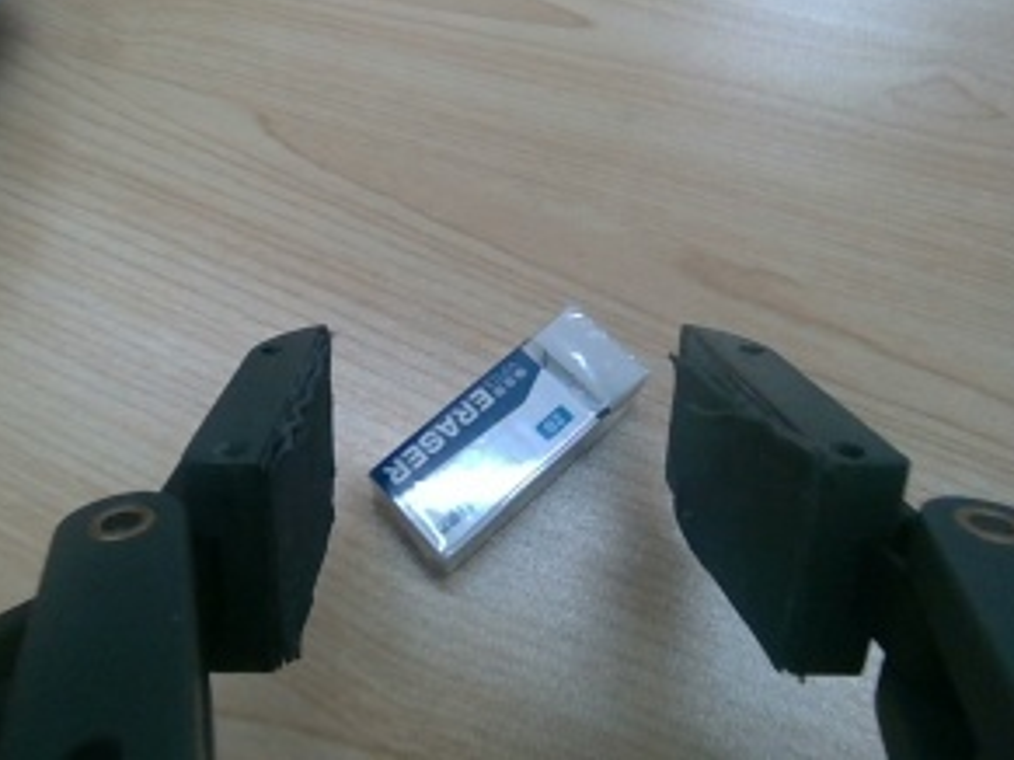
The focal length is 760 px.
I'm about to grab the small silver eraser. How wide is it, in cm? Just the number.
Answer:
1.8
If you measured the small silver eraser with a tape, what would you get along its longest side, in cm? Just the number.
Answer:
4.3
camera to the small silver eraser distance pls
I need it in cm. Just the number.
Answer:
11.2
